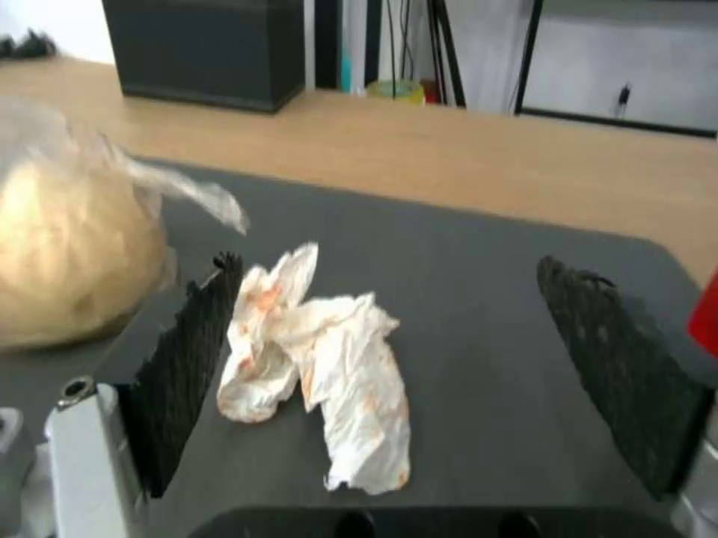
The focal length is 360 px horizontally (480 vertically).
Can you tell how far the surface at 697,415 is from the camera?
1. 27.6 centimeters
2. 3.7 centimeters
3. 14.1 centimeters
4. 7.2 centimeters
4
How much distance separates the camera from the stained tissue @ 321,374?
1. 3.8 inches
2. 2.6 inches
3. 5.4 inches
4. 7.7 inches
3
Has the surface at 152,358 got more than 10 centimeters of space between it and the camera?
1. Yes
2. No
2
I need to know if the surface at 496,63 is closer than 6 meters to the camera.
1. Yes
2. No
1
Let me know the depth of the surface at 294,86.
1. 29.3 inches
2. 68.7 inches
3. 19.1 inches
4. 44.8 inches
3
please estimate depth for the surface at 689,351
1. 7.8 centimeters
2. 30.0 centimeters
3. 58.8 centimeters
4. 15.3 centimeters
1
